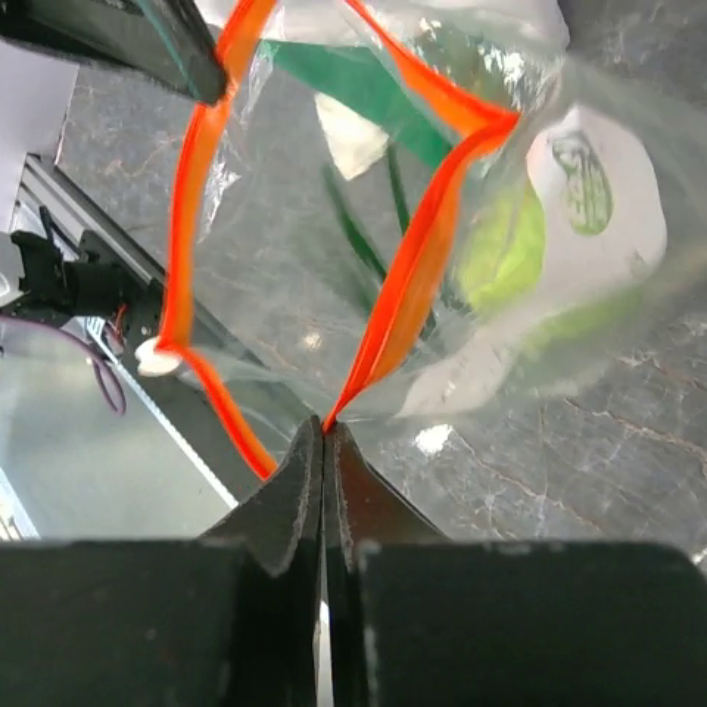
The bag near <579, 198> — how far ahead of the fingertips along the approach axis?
Close to 222mm.
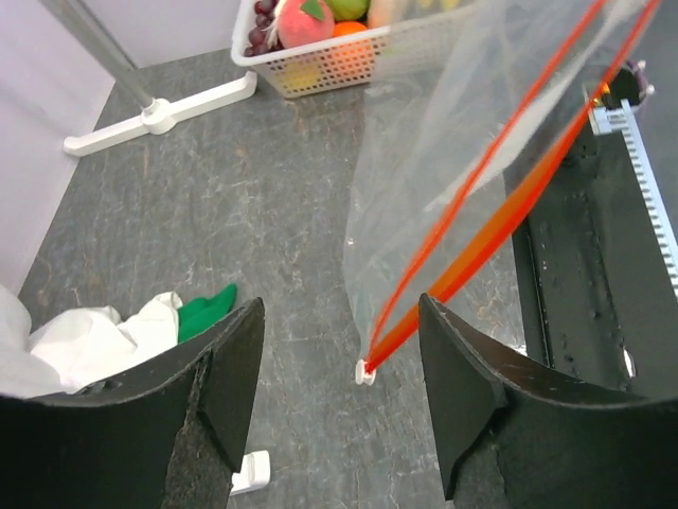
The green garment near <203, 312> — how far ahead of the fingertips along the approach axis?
Close to 176mm.
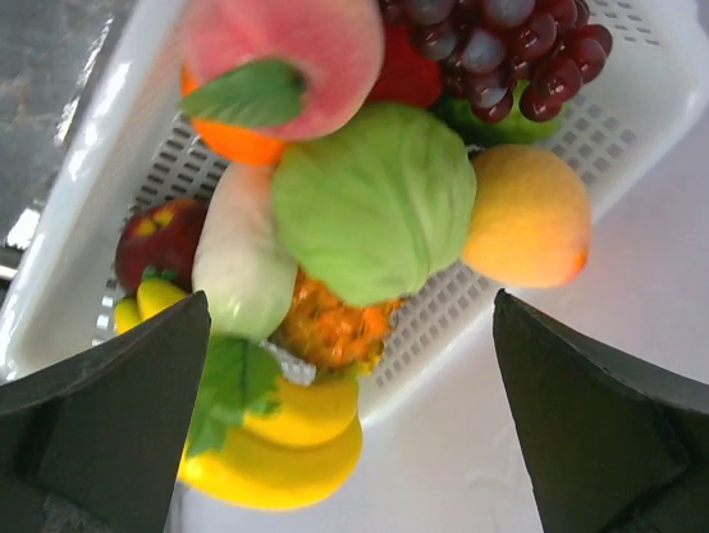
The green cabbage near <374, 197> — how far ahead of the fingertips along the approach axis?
Close to 69mm.
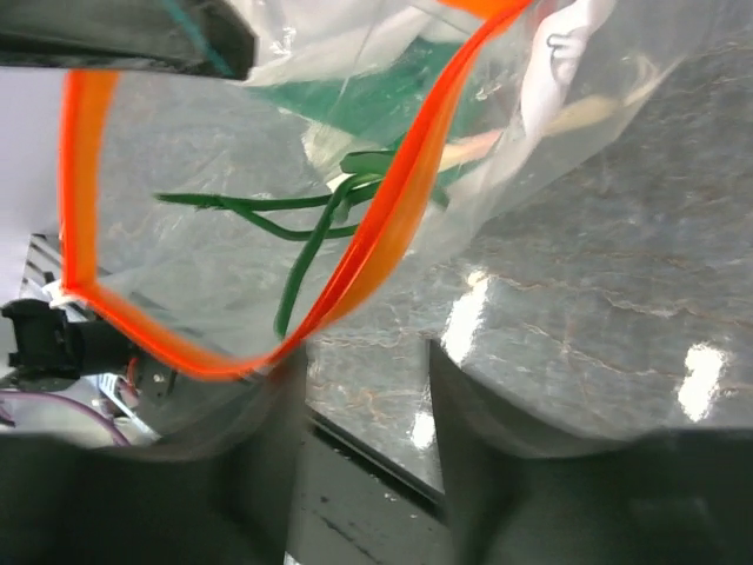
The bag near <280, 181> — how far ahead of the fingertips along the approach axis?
Close to 277mm.
